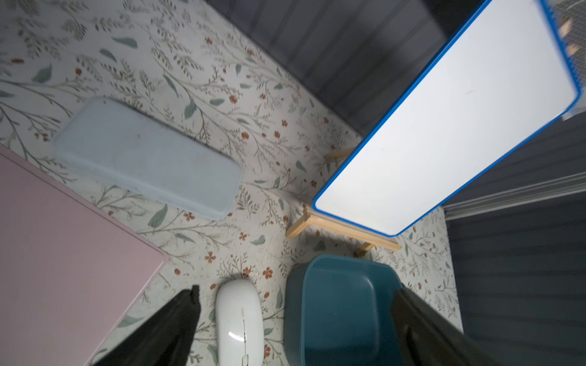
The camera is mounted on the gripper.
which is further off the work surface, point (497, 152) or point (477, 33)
Point (477, 33)
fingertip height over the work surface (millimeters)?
About 229 millimetres
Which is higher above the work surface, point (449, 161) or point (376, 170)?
Point (449, 161)
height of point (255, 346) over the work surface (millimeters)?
About 29 millimetres
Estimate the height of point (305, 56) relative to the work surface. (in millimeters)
About 42 millimetres
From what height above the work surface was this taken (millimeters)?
About 319 millimetres
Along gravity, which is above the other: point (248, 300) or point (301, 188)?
Point (248, 300)
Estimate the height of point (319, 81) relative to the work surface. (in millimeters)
About 19 millimetres
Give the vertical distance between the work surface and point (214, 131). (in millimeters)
About 0 millimetres
